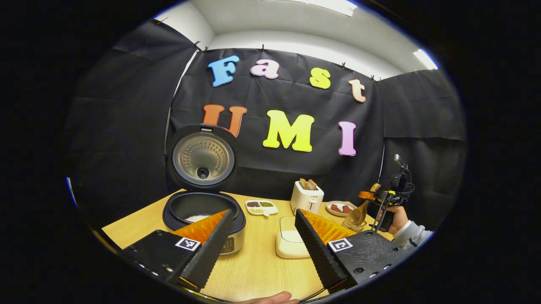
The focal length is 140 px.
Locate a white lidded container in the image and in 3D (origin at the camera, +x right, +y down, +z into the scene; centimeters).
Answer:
(289, 242), at (5.4, 27.9, 29.3)

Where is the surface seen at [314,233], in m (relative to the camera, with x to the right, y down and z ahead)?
(0.037, 0.074, 0.087)

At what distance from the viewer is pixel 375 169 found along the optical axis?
818 mm

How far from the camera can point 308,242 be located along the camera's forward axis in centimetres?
9.1

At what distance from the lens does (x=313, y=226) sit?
0.10 metres

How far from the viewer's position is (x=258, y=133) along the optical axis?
2.740 ft

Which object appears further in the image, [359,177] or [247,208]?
[359,177]

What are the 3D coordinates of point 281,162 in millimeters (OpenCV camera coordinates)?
(74, 64, 853)

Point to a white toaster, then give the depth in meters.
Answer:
(307, 197), 0.521 meters

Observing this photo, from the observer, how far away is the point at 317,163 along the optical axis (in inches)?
33.78

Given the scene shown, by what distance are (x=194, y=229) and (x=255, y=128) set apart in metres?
0.79

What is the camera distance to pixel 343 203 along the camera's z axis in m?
0.67

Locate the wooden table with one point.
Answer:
[258,270]

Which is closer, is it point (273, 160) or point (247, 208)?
point (247, 208)

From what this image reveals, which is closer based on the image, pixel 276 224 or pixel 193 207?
pixel 193 207

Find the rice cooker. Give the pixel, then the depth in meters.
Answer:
(202,213), 0.350 meters

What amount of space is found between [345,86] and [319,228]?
3.805 feet

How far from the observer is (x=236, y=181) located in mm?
833

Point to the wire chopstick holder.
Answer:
[354,226]

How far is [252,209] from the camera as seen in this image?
578 millimetres

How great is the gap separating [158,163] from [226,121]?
588 mm

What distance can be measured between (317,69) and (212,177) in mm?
1116
